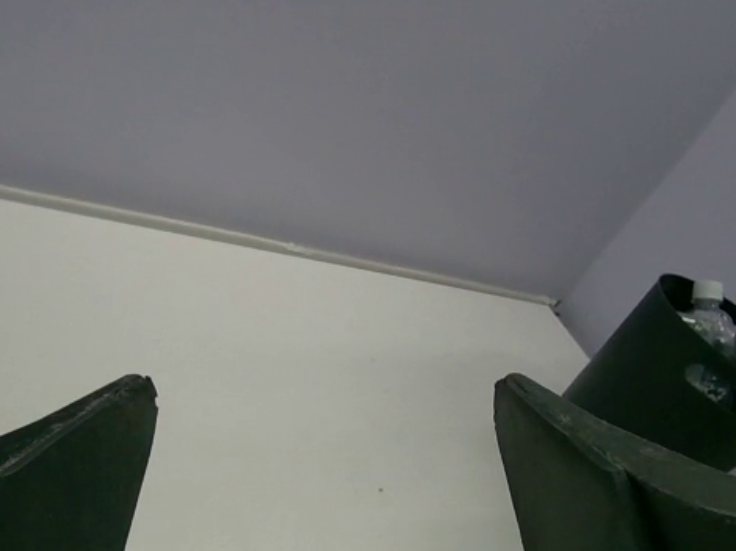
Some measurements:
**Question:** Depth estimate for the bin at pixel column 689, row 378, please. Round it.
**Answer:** 23in from the camera.

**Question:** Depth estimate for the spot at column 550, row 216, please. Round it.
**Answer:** 40in from the camera.

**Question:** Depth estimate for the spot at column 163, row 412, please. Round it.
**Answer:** 21in from the camera.

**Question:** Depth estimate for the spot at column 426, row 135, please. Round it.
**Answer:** 34in from the camera.

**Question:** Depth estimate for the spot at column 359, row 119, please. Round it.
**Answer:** 32in from the camera.

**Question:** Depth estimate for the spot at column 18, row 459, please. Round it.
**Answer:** 3in from the camera.

